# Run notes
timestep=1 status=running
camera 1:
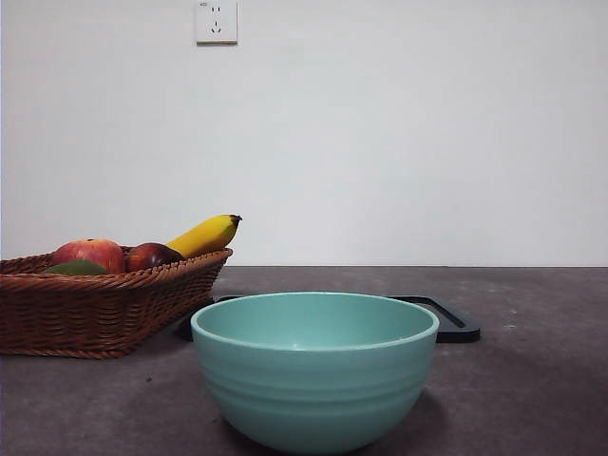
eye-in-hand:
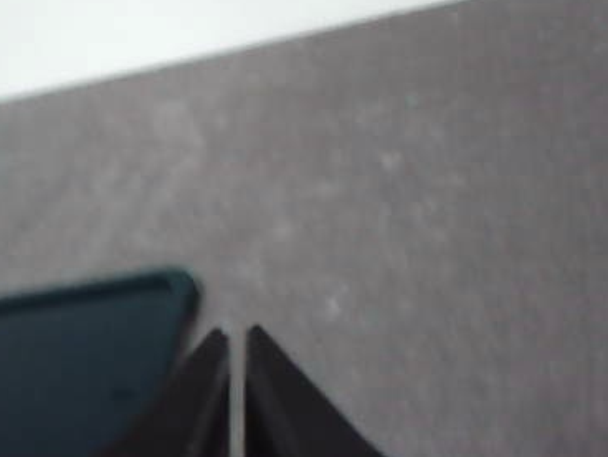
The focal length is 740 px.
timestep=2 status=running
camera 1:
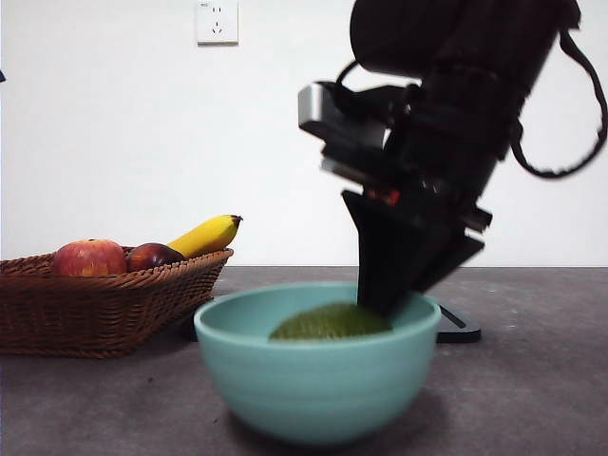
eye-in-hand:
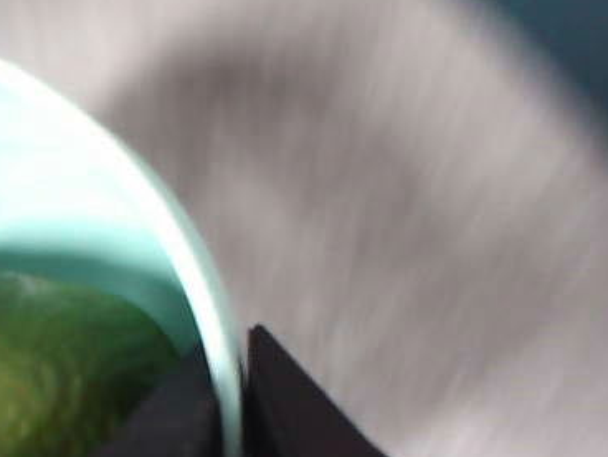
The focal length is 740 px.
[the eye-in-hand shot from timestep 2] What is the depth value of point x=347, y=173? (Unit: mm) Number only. 194
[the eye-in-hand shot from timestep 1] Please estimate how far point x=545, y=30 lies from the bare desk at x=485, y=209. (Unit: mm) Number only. 240
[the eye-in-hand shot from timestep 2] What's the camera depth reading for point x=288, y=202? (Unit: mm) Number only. 196
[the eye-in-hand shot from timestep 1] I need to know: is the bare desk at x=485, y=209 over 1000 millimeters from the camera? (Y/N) N.
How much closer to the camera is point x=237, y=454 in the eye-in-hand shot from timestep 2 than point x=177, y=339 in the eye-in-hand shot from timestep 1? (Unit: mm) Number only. 272
